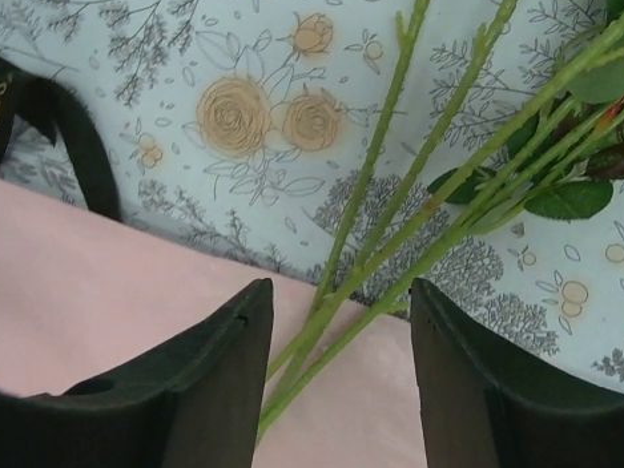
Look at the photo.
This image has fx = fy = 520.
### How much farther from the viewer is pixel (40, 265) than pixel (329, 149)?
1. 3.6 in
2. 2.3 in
2

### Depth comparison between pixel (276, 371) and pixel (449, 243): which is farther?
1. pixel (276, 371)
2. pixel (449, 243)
1

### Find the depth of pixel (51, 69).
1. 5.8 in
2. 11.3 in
2

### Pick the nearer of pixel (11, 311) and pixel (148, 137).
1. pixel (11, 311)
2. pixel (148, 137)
2

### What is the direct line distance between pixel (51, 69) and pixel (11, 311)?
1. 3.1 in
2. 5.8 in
2

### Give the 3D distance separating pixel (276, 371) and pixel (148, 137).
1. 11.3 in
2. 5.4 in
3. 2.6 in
2

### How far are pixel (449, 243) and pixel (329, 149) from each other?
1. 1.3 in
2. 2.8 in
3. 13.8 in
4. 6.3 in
2

